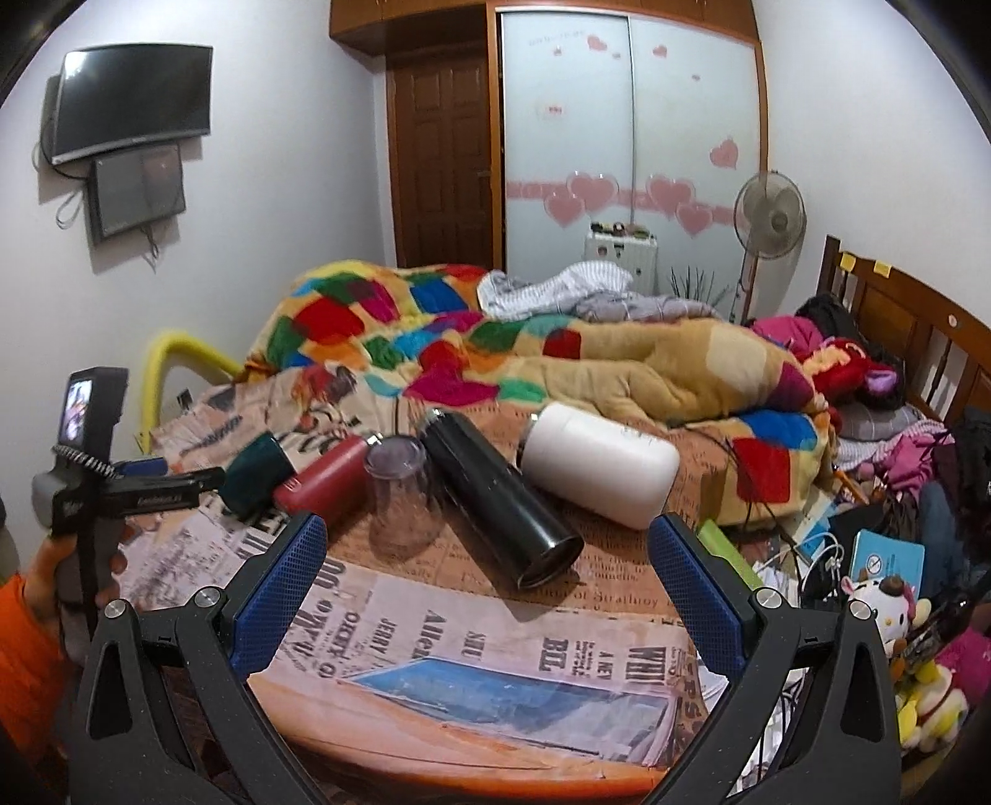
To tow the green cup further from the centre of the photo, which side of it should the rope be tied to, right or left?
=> left
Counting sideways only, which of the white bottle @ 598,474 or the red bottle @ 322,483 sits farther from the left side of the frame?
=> the white bottle
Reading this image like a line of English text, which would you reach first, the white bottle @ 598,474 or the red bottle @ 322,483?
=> the red bottle
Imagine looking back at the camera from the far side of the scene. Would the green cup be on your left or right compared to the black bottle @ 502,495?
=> right
